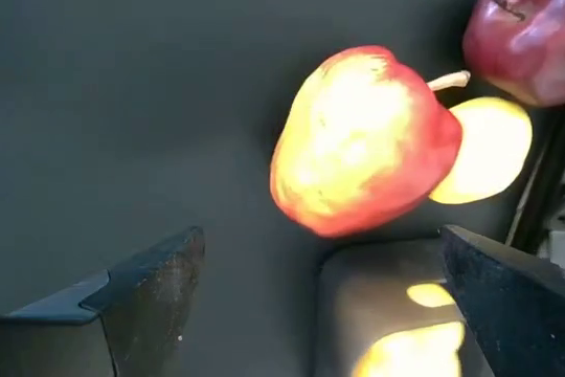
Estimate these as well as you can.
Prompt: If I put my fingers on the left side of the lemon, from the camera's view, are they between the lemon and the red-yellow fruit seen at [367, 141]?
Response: yes

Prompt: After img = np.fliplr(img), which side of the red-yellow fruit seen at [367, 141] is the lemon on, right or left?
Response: left

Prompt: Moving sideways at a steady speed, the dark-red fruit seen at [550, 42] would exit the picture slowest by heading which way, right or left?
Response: left

